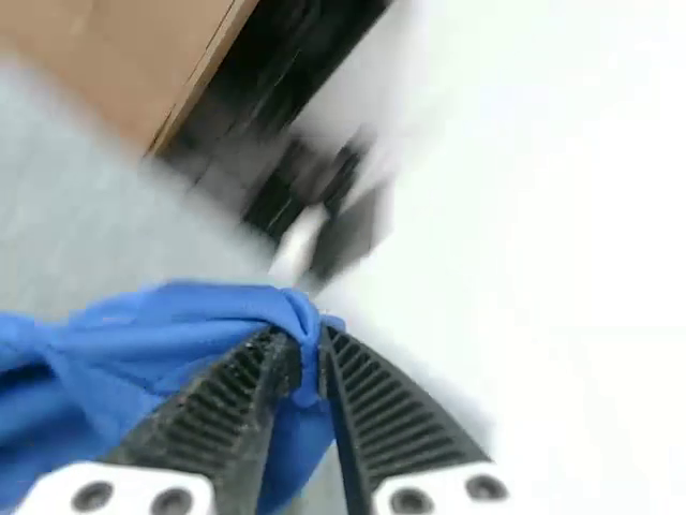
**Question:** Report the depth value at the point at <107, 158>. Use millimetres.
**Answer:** 470 millimetres.

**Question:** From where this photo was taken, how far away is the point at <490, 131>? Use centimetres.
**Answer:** 96.2 centimetres.

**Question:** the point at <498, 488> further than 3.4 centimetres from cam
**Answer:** Yes.

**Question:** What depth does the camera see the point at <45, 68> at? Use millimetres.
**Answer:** 1119 millimetres.

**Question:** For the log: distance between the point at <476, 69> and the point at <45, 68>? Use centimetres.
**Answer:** 98.4 centimetres.

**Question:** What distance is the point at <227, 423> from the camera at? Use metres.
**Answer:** 0.091 metres.

